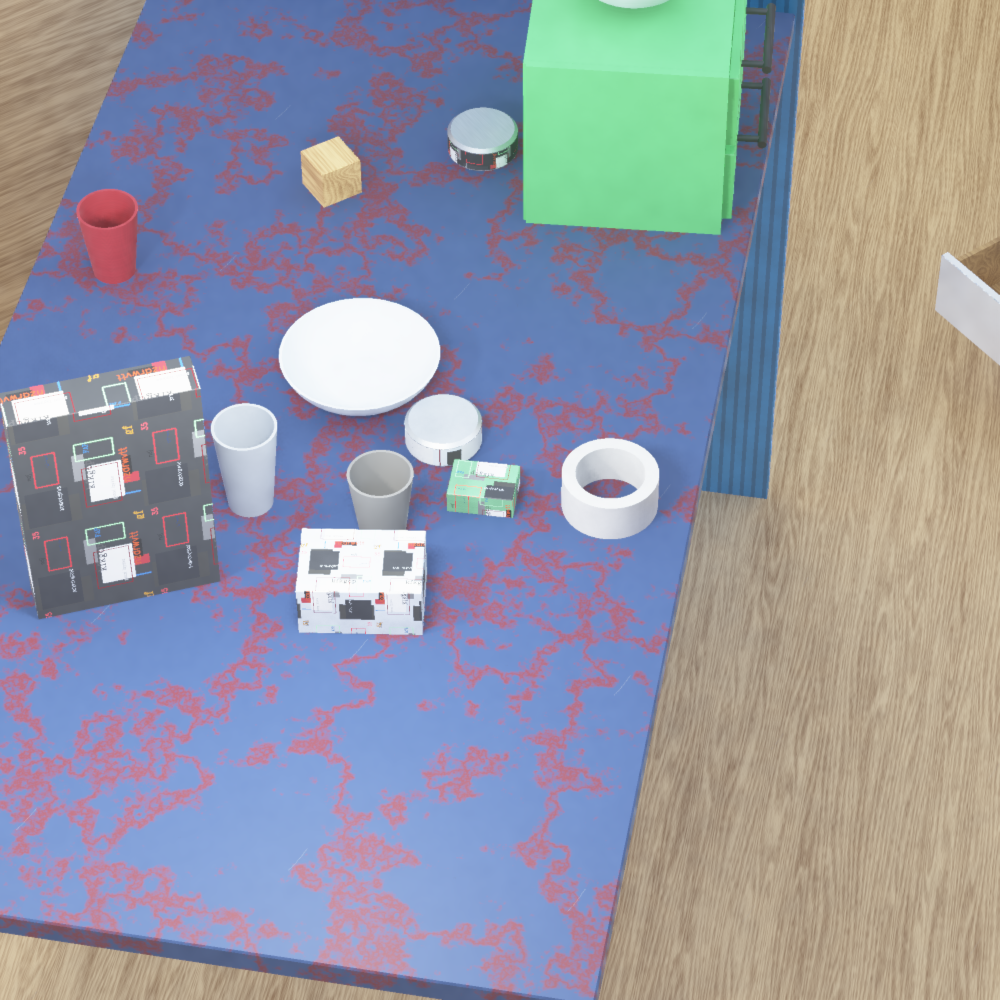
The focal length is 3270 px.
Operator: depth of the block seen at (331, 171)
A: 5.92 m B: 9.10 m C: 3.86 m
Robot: C
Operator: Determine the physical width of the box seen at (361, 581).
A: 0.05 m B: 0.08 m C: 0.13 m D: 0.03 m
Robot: C
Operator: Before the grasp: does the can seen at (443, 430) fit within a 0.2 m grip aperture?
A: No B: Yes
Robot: B
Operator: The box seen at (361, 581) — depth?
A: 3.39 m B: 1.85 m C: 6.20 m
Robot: A
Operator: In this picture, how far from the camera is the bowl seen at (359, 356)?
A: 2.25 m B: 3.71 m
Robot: B
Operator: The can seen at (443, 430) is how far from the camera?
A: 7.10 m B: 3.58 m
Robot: B
